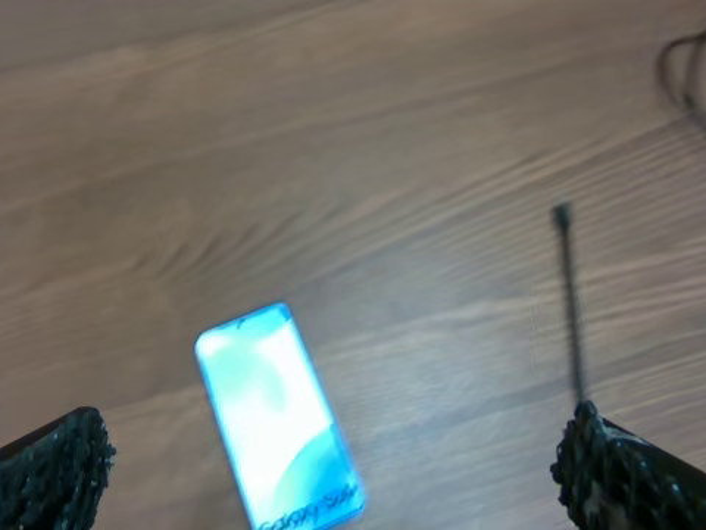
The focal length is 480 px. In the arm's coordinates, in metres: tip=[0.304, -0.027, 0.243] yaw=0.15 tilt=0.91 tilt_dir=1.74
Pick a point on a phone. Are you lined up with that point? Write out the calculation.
Phone: pixel (300, 485)
Where the gripper would land if lowered straight down: (345, 481)
Gap right in the image ≈ -0.030 m
Gap up in the image ≈ -0.003 m
Image right, in the arm's axes = (cos(yaw), sin(yaw)) = (cos(0.15), sin(0.15)) = (0.989, 0.149)
Image up, in the arm's axes = (-sin(yaw), cos(yaw)) = (-0.149, 0.989)
Move = gap right × image right + gap up × image up = -0.030 × (0.989, 0.149) + (-0.003) × (-0.149, 0.989) = (-0.029, -0.007) m
Target = tip + move = (0.304, -0.027) + (-0.029, -0.007) = (0.275, -0.034) m
Distance to move = √((-0.029)² + (-0.007)²) = 0.030 m
Lined up (within 0.02 m)? 0.030 ≥ 0.02, so no
